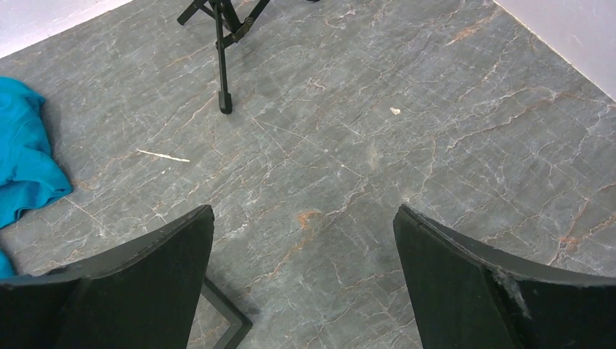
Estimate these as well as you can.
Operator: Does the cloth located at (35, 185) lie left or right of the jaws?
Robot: left
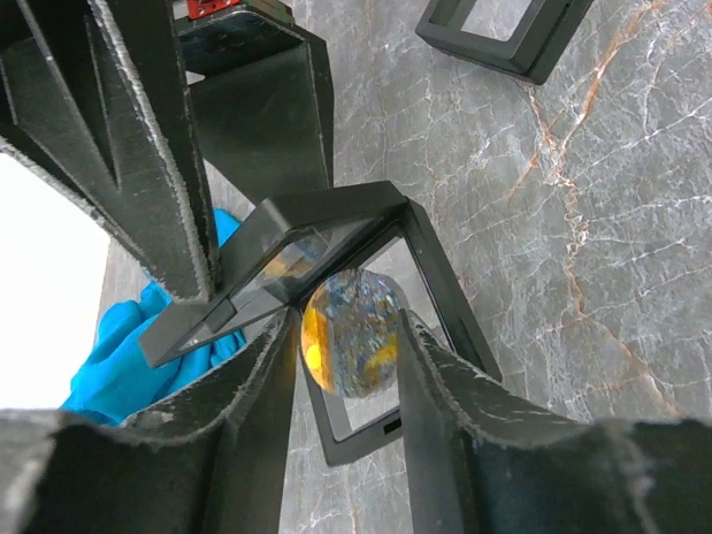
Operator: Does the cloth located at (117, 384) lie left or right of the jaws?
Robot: left
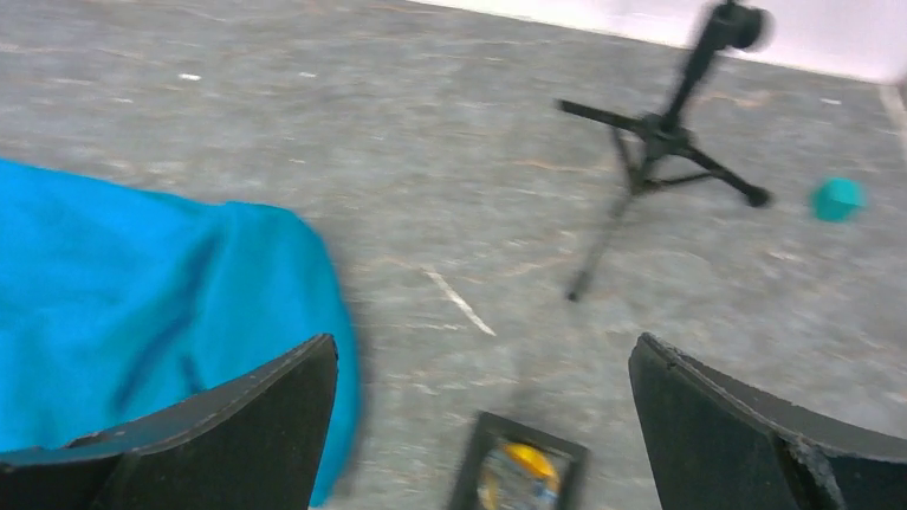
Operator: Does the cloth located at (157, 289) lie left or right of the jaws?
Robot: left
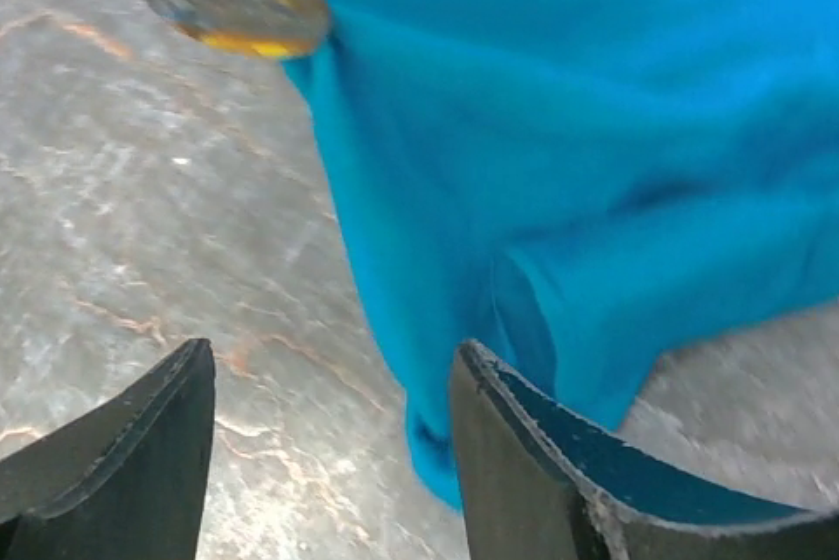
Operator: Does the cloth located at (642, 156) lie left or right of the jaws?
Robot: right
